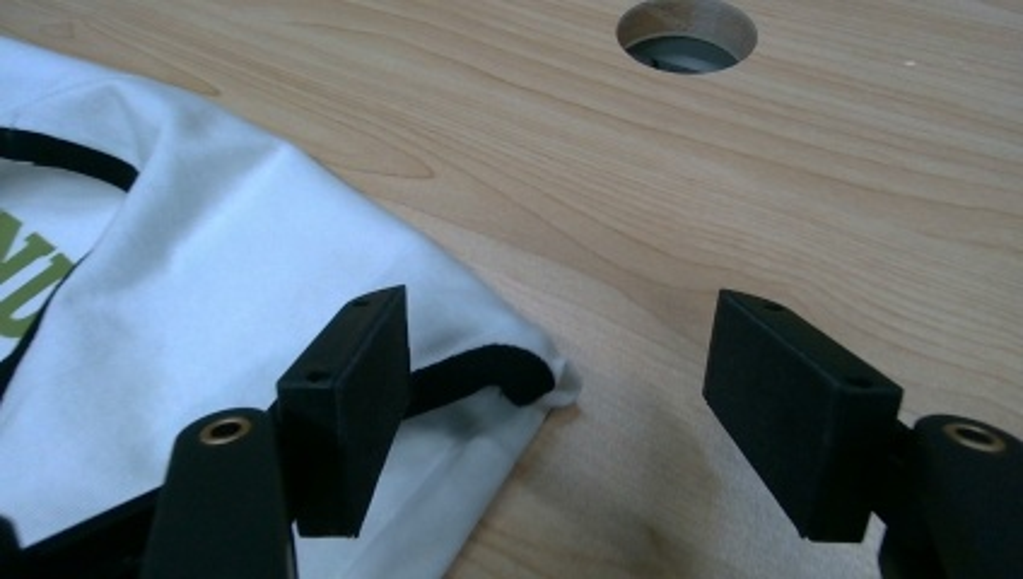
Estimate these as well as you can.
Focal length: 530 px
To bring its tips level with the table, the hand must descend 0.015 m.
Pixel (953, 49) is 0.000 m above the table.
